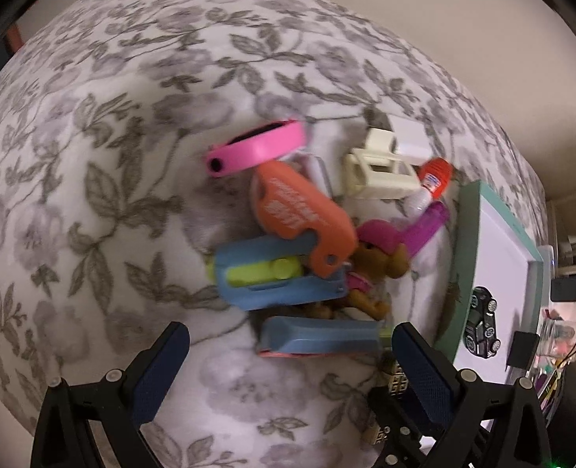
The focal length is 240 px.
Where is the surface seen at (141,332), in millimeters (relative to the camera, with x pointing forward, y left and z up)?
(124, 94, -60)

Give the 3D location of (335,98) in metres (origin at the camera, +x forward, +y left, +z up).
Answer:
(0.195, -0.043, 0.125)

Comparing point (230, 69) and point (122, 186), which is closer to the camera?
point (122, 186)

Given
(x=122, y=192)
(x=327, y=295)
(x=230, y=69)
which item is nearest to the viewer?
(x=327, y=295)

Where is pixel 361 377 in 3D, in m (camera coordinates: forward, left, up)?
(0.150, -0.054, -0.105)

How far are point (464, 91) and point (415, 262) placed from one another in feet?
1.163

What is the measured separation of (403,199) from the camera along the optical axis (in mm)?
188

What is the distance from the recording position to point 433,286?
17.9 cm

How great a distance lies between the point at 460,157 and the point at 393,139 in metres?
0.133

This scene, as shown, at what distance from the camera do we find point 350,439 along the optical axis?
0.136 meters

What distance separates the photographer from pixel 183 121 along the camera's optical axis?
0.159 meters

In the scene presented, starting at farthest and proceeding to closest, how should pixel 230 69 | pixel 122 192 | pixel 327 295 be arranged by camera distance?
pixel 230 69 → pixel 122 192 → pixel 327 295

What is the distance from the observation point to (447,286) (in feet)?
0.602

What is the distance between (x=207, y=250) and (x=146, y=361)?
0.277ft

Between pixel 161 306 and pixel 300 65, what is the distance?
0.781 feet

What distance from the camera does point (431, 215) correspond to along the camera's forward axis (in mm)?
182

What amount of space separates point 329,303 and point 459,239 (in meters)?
0.156

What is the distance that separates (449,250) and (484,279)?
0.070 meters

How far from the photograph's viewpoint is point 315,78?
0.643 feet

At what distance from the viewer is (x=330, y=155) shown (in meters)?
0.180

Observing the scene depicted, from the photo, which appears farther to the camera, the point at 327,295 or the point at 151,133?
the point at 151,133

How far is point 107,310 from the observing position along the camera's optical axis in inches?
4.75

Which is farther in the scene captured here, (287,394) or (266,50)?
(266,50)
